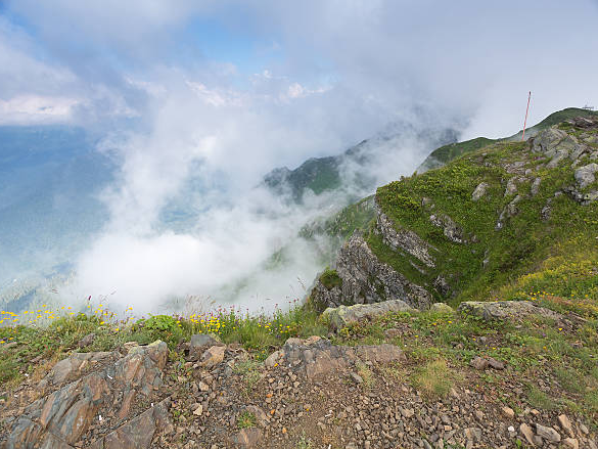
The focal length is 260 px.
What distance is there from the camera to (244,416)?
4.96 meters

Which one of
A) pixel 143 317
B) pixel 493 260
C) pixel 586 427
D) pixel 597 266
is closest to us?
pixel 586 427

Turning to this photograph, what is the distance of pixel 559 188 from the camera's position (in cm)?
2040

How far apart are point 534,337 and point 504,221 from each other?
17.7 metres

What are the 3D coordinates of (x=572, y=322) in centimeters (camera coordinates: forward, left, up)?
(819, -857, -308)

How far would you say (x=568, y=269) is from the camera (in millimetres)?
12816

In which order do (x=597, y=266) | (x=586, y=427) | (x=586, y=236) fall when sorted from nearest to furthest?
1. (x=586, y=427)
2. (x=597, y=266)
3. (x=586, y=236)

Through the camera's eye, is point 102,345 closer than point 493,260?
Yes

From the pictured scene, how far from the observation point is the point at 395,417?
488 cm

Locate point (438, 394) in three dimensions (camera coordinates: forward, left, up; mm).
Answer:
(5310, -2817, -3439)

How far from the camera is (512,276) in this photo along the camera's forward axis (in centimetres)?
1693

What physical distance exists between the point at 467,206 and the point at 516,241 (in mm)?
5420

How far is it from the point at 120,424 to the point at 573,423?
8.06 m

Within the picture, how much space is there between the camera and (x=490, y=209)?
23.1 meters

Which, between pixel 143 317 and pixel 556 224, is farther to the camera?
pixel 556 224

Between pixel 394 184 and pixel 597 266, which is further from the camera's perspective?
pixel 394 184

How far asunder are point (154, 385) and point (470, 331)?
8.84 meters

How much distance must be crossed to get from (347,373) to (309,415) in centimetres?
138

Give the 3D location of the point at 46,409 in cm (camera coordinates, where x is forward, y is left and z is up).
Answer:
(472, 453, -332)

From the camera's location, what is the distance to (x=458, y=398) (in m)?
5.24

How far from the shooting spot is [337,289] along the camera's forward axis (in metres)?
32.0

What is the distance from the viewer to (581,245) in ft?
50.4

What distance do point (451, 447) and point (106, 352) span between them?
7.21m
